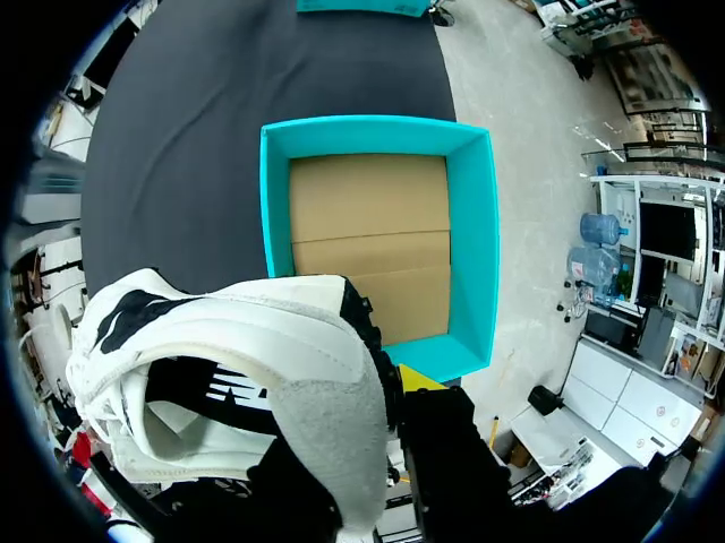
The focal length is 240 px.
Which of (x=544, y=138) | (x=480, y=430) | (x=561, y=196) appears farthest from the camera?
(x=480, y=430)

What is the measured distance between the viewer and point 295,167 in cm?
34.2

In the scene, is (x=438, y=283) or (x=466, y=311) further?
(x=438, y=283)

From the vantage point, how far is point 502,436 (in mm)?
1901

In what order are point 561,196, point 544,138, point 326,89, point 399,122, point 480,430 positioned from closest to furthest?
point 399,122
point 326,89
point 544,138
point 561,196
point 480,430

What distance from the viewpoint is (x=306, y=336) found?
71 millimetres

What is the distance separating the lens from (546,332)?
1.667 metres

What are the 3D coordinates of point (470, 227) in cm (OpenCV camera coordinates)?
(14.3, -8.1, 35.5)

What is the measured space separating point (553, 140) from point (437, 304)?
1.953 m

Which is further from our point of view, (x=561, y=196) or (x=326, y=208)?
(x=561, y=196)

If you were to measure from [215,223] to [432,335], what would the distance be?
46.0cm

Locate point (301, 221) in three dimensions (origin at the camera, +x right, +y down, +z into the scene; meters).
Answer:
(-0.127, -0.093, 0.364)

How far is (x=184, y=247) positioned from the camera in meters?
0.323

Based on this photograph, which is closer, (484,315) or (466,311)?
(484,315)

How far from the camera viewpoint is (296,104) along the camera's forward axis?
31.8 cm

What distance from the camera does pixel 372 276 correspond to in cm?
41.0

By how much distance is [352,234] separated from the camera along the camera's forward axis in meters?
0.387

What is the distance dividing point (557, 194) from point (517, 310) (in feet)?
3.266

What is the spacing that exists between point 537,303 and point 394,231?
168.9 centimetres

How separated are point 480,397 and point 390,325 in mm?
1681

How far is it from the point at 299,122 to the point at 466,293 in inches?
14.09

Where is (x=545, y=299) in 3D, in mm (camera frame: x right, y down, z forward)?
(1320, 167, 1576)

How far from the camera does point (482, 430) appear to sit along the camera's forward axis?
5.787 ft
